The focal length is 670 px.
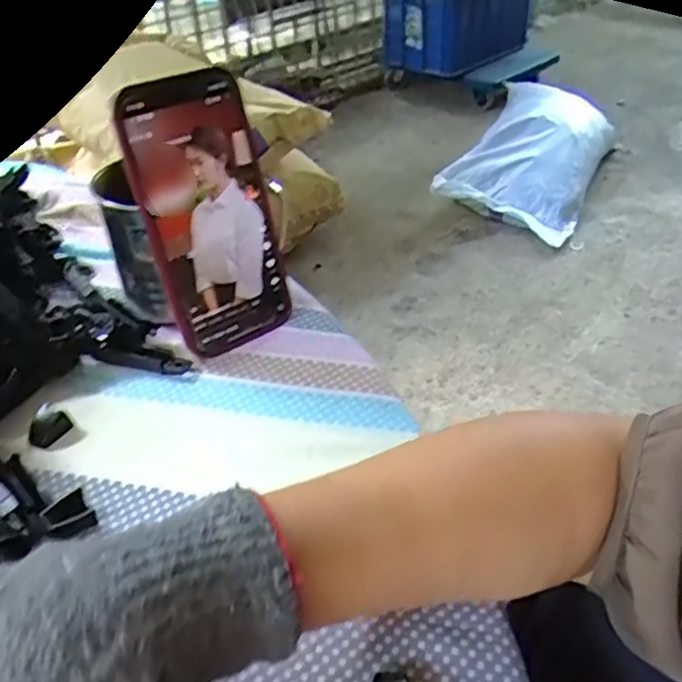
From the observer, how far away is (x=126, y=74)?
1990mm

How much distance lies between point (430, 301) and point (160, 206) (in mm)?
1482

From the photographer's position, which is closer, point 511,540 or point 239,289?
point 511,540

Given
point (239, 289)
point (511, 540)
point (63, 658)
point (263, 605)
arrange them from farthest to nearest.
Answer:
point (239, 289), point (511, 540), point (263, 605), point (63, 658)

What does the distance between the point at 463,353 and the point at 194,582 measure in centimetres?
153.4

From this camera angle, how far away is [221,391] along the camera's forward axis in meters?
0.394

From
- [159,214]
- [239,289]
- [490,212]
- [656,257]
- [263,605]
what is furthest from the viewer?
[490,212]

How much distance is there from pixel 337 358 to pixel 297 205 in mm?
1583

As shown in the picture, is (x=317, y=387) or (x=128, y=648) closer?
(x=128, y=648)

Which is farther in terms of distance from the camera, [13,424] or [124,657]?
[13,424]

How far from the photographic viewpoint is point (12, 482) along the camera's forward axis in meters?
0.326

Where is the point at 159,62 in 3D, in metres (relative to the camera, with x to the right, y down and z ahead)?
(-0.534, -0.818, 1.963)

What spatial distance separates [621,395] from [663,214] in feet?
3.656

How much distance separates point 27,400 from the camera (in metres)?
0.397

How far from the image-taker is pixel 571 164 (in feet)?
7.409

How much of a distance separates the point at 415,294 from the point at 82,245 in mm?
1374

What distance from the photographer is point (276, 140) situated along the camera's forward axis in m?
1.822

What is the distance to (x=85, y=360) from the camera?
0.420m

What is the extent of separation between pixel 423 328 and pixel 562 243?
25.04 inches

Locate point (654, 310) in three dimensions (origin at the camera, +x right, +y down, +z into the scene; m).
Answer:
(0.848, -0.082, 1.808)

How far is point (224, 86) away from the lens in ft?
1.266

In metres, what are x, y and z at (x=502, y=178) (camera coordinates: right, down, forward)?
(0.532, -0.535, 2.203)

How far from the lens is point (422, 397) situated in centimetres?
152.4
